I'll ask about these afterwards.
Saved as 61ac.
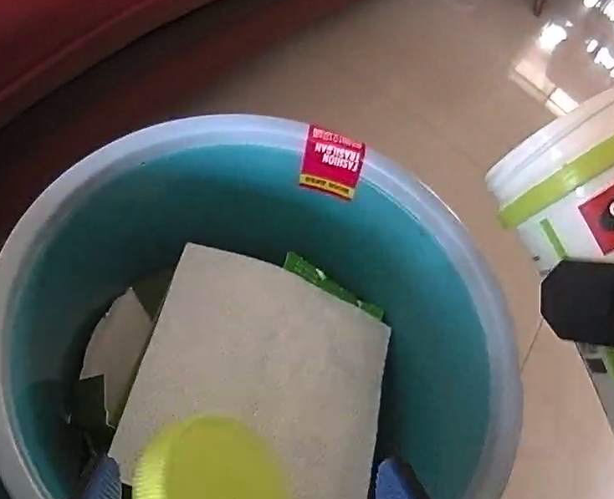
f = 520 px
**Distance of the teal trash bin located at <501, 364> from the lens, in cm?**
~22.2 centimetres

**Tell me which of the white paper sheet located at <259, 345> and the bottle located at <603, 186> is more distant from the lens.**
The white paper sheet

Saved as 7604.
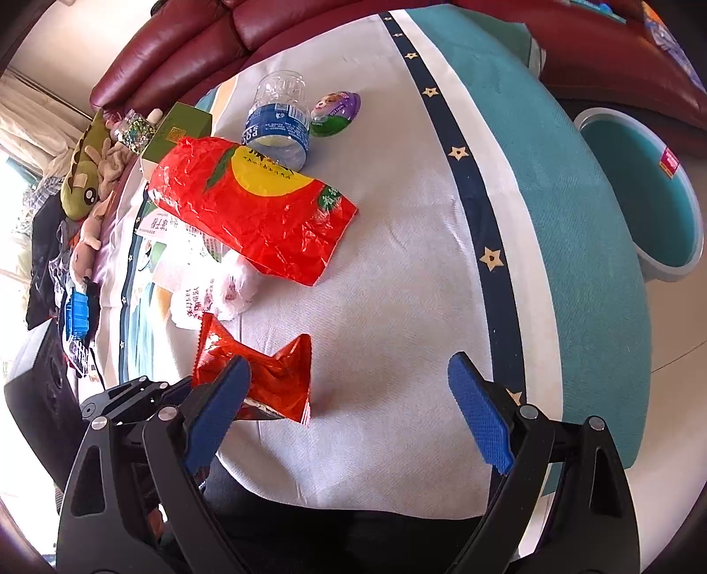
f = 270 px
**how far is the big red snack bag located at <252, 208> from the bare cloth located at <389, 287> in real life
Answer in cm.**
~11.1 centimetres

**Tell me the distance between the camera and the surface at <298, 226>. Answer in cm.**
~18.6 centimetres

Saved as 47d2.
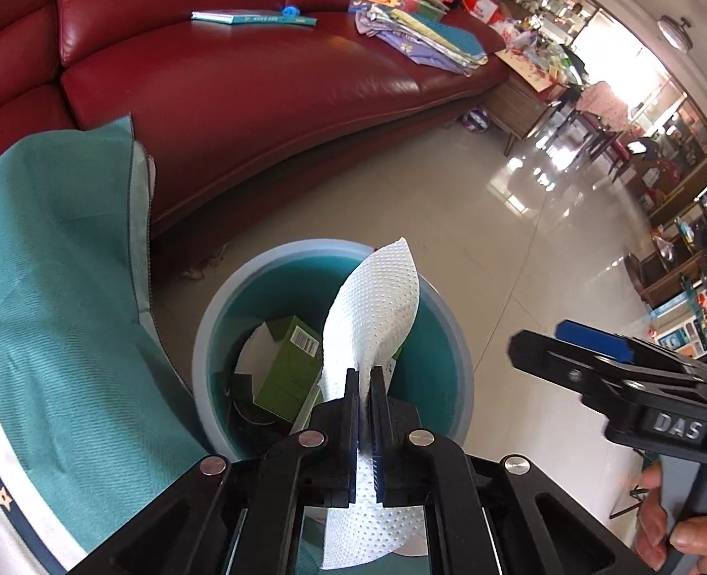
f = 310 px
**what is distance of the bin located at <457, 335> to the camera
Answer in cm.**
~27.3 centimetres

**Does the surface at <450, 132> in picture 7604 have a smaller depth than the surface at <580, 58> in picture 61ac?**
Yes

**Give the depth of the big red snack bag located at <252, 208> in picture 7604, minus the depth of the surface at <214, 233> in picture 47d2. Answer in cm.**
-32.2 centimetres

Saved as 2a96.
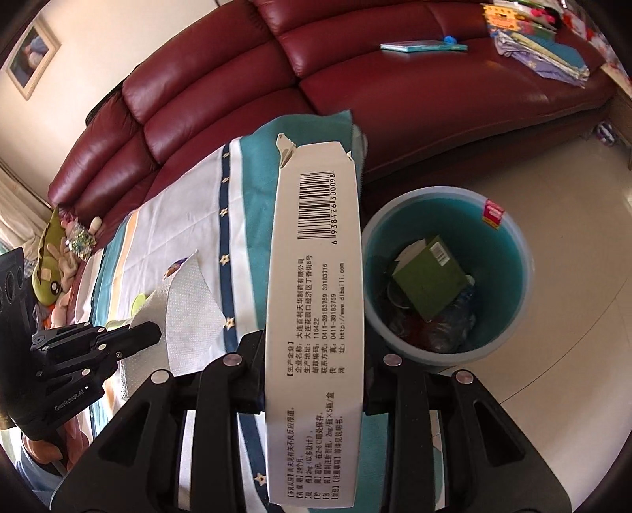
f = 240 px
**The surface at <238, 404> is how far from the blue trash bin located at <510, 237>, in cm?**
~33.7 centimetres

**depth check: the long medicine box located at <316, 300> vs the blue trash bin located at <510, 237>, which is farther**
The blue trash bin

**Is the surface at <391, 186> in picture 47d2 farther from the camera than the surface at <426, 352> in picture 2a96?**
Yes

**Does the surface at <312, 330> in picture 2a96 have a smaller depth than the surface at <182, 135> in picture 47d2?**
Yes

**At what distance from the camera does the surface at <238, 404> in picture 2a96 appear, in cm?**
~6.7 centimetres

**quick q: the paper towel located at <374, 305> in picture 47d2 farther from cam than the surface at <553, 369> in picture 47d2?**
Yes

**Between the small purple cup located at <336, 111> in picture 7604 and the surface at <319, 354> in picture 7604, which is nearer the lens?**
The surface at <319, 354> in picture 7604

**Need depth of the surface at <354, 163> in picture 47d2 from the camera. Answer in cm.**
~77.2 centimetres

